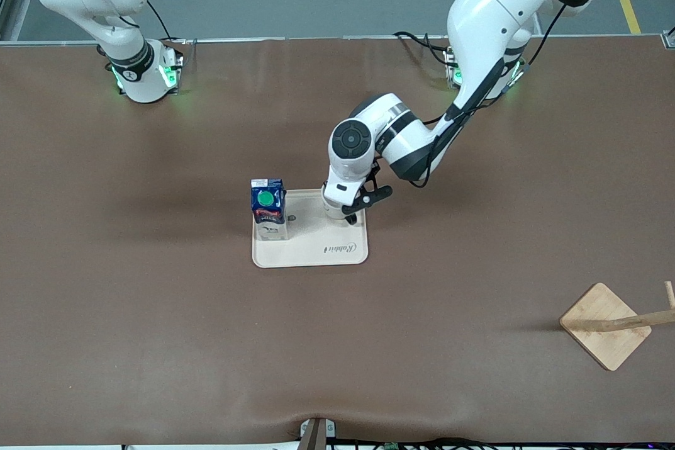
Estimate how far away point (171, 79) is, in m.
1.28
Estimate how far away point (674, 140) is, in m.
1.21
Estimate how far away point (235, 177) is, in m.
1.19
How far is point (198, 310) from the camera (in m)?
1.06
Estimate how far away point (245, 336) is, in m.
1.03
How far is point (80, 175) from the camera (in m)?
1.20
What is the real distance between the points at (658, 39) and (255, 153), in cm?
135.8
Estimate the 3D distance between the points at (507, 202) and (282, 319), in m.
0.69
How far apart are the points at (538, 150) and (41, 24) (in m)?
2.75
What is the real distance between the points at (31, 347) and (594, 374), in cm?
137.1
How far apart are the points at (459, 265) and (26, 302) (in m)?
1.13
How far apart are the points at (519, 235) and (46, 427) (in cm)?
126.3
